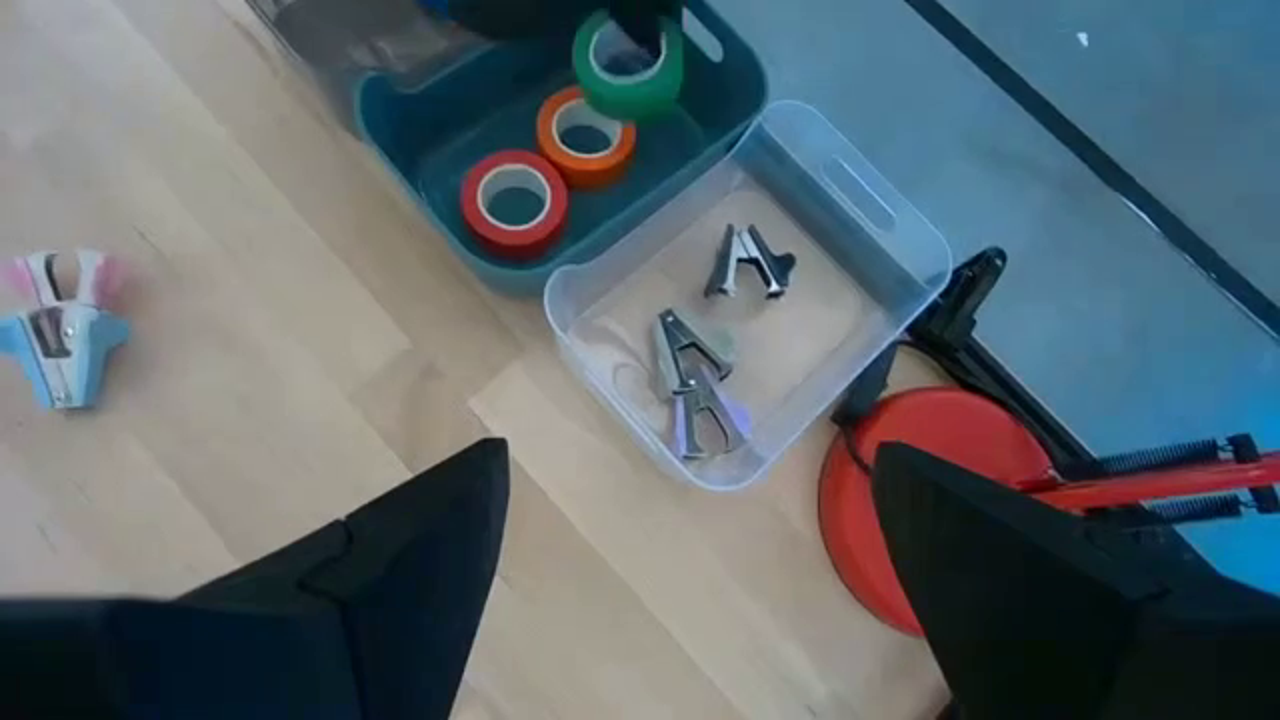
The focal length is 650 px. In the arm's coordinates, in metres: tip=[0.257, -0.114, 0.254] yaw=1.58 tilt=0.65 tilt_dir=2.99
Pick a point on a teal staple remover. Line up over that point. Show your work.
Teal staple remover: pixel (61, 337)
Going straight down, the gripper lands at: (598, 522)
Offset right in the image ~ -0.283 m
Offset up in the image ~ 0.092 m
Image right, in the arm's axes = (cos(yaw), sin(yaw)) = (cos(1.58), sin(1.58)) = (-0.009, 1.000)
Image up, in the arm's axes = (-sin(yaw), cos(yaw)) = (-1.000, -0.009)
Move = offset right * image right + offset up * image up = -0.283 * (-0.009, 1.000) + 0.092 * (-1.000, -0.009) = (-0.089, -0.284) m
Target = tip + move = (0.257, -0.114) + (-0.089, -0.284) = (0.168, -0.398) m
Distance to move = sqrt((-0.089)**2 + (-0.284)**2) = 0.298 m
Lined up already (within 0.02 m)? 0.298 >= 0.02, so no
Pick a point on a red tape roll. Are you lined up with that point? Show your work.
Red tape roll: pixel (513, 169)
Going straight down, the gripper lands at: (598, 522)
Offset right in the image ~ -0.056 m
Offset up in the image ~ 0.205 m
Image right, in the arm's axes = (cos(yaw), sin(yaw)) = (cos(1.58), sin(1.58)) = (-0.009, 1.000)
Image up, in the arm's axes = (-sin(yaw), cos(yaw)) = (-1.000, -0.009)
Move = offset right * image right + offset up * image up = -0.056 * (-0.009, 1.000) + 0.205 * (-1.000, -0.009) = (-0.204, -0.058) m
Target = tip + move = (0.257, -0.114) + (-0.204, -0.058) = (0.053, -0.172) m
Distance to move = sqrt((-0.204)**2 + (-0.058)**2) = 0.212 m
Lined up (within 0.02 m)? 0.212 >= 0.02, so no
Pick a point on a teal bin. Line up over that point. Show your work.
Teal bin: pixel (437, 123)
Going straight down, the gripper lands at: (598, 522)
Offset right in the image ~ -0.103 m
Offset up in the image ~ 0.233 m
Image right, in the arm's axes = (cos(yaw), sin(yaw)) = (cos(1.58), sin(1.58)) = (-0.009, 1.000)
Image up, in the arm's axes = (-sin(yaw), cos(yaw)) = (-1.000, -0.009)
Move = offset right * image right + offset up * image up = -0.103 * (-0.009, 1.000) + 0.233 * (-1.000, -0.009) = (-0.232, -0.105) m
Target = tip + move = (0.257, -0.114) + (-0.232, -0.105) = (0.025, -0.219) m
Distance to move = sqrt((-0.232)**2 + (-0.105)**2) = 0.255 m
Lined up already (within 0.02 m)? 0.255 >= 0.02, so no
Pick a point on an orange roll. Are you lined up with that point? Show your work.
Orange roll: pixel (589, 169)
Going straight down, the gripper lands at: (598, 522)
Offset right in the image ~ -0.011 m
Offset up in the image ~ 0.207 m
Image right, in the arm's axes = (cos(yaw), sin(yaw)) = (cos(1.58), sin(1.58)) = (-0.009, 1.000)
Image up, in the arm's axes = (-sin(yaw), cos(yaw)) = (-1.000, -0.009)
Move = offset right * image right + offset up * image up = -0.011 * (-0.009, 1.000) + 0.207 * (-1.000, -0.009) = (-0.207, -0.013) m
Target = tip + move = (0.257, -0.114) + (-0.207, -0.013) = (0.050, -0.127) m
Distance to move = sqrt((-0.207)**2 + (-0.013)**2) = 0.207 m
Lined up (within 0.02 m)? 0.207 >= 0.02, so no
